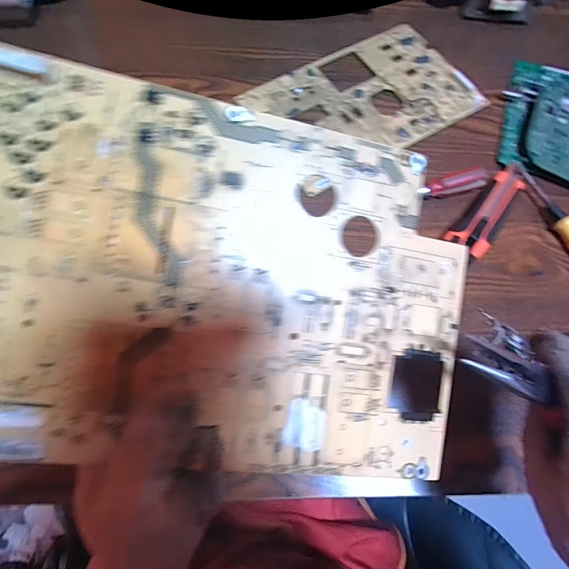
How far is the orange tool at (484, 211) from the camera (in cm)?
37.5
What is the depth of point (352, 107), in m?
0.422
